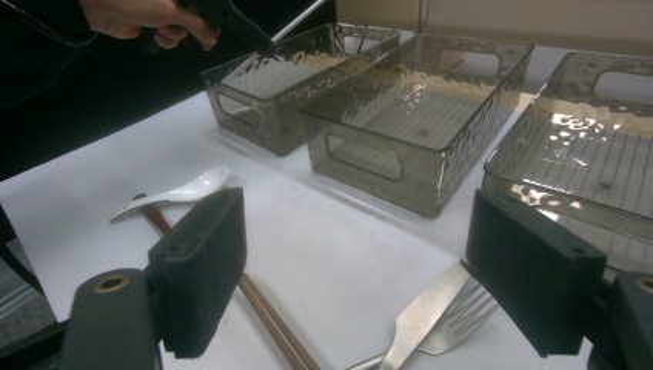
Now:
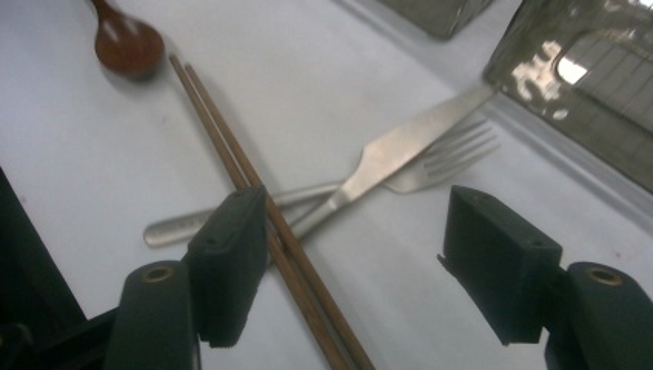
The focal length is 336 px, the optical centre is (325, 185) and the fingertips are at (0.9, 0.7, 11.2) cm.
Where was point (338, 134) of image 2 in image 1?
[370, 310]
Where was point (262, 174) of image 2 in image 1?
[316, 358]
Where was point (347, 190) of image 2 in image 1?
[390, 360]
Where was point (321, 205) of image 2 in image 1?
out of view
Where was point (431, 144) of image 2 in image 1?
[449, 305]
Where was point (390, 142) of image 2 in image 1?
[415, 311]
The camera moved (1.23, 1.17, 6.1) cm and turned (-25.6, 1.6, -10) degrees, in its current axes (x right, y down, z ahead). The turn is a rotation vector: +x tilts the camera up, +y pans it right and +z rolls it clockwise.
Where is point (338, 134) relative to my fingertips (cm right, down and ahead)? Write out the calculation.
Same point in image 1: (370, 310)
Lens distortion: small
With the camera's turn undone = (370, 310) rotated by (25.6, -1.6, 10) degrees = (350, 160)
Parallax in y = 160 - 134 = 26 px
Pixels from centre = 160 - 185 = -25 px
Depth = (focal length × move down - pixels from centre × move ahead) / parallax = (336 × 1.17 - (-25) × 6.1) / 26 = (393.12 - (-152.5)) / 26 = 545.62 / 26 = 21.0 cm
Right of the camera = (x - centre x) × depth / focal length = (338 - 325) × 21.0 / 336 = 0.8 cm
Down from the camera = (y - centre y) × depth / focal length = (134 - 185) × 21.0 / 336 = -3.2 cm
Offset = (right, down, depth) - fingertips = (0.8, -3.2, 21.0) - (0.9, 0.7, 11.2) = (-0.1, -3.9, 9.8) cm
Would closing now pinch that exact spot? no
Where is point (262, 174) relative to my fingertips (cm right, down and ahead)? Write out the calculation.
Same point in image 1: (316, 358)
Lens distortion: small
With the camera's turn undone = (316, 358) rotated by (25.6, -1.6, 10) degrees = (294, 191)
Parallax in x = 294 - 262 = 32 px
Pixels from centre = 294 - 325 = -31 px
Depth = (focal length × move right - pixels from centre × move ahead) / parallax = (336 × 1.23 - (-31) × 6.1) / 32 = (413.28 - (-189.1)) / 32 = 602.38 / 32 = 18.8 cm
Right of the camera = (x - centre x) × depth / focal length = (262 - 325) × 18.8 / 336 = -3.5 cm
Down from the camera = (y - centre y) × depth / focal length = (174 - 185) × 18.8 / 336 = -0.6 cm
Offset = (right, down, depth) - fingertips = (-3.5, -0.6, 18.8) - (0.9, 0.7, 11.2) = (-4.4, -1.3, 7.6) cm
Would closing now pinch that exact spot? no
